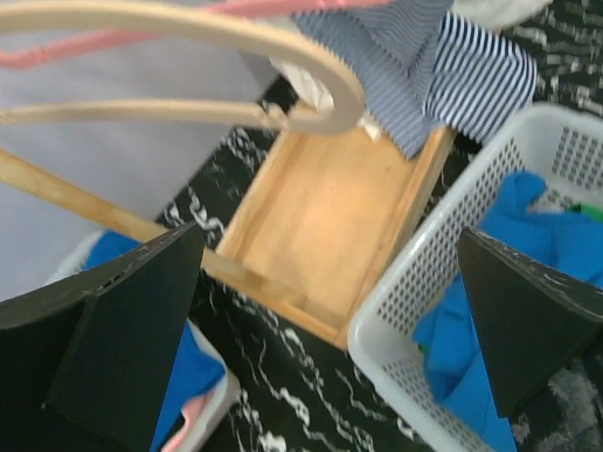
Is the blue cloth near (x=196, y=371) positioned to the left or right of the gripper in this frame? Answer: left
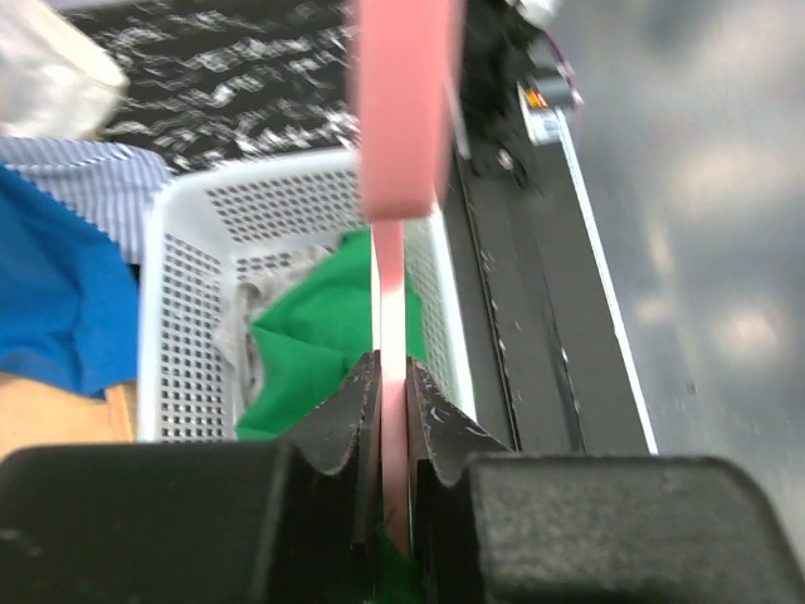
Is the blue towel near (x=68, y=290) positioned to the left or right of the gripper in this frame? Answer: left
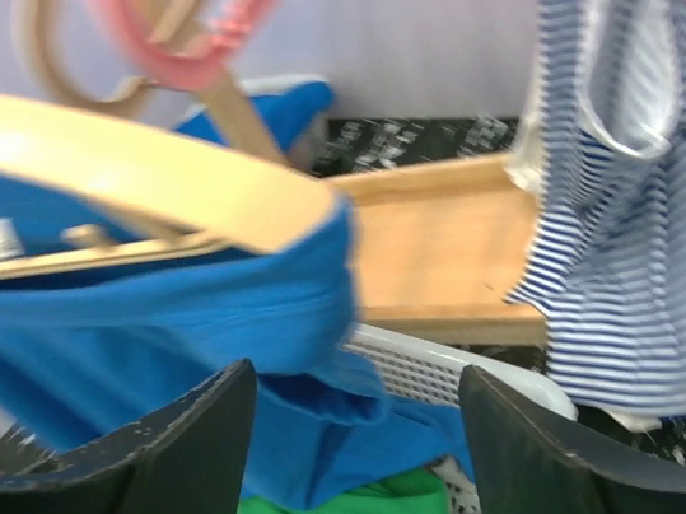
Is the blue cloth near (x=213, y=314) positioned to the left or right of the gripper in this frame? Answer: left
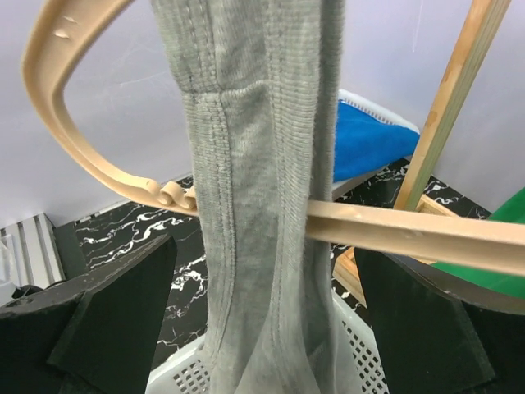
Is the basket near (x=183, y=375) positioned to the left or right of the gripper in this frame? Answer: left
